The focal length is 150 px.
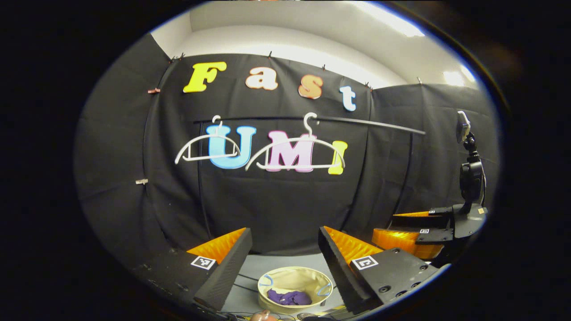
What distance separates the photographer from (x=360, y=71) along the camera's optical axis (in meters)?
1.142

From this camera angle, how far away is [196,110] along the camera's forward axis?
76.2 centimetres

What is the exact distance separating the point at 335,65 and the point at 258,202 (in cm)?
160.2

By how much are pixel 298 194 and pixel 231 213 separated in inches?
20.23

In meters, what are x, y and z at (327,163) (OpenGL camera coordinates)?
(0.320, -0.005, -1.058)

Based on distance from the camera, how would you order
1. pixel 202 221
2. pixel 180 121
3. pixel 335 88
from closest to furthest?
pixel 180 121 < pixel 202 221 < pixel 335 88

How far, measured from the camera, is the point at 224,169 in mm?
864

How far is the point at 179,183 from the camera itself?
2.597 ft

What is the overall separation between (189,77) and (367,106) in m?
1.554

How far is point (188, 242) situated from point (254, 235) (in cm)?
61.9

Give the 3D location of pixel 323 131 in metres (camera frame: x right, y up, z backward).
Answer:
(0.281, 0.267, -1.012)

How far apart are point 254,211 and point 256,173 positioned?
1.041ft

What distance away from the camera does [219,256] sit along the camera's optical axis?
0.286 ft

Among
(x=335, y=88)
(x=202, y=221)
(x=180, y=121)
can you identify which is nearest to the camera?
(x=180, y=121)

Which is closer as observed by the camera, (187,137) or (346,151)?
(187,137)

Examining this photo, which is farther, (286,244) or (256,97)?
(286,244)

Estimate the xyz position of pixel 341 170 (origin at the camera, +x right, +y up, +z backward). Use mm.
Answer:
(444, -74, -1078)

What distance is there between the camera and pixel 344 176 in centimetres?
109.4

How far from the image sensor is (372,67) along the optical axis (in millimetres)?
1145

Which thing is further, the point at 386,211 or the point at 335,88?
the point at 335,88

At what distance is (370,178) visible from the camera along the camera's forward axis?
1.058 metres

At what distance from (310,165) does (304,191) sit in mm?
228

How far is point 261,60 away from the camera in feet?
2.716
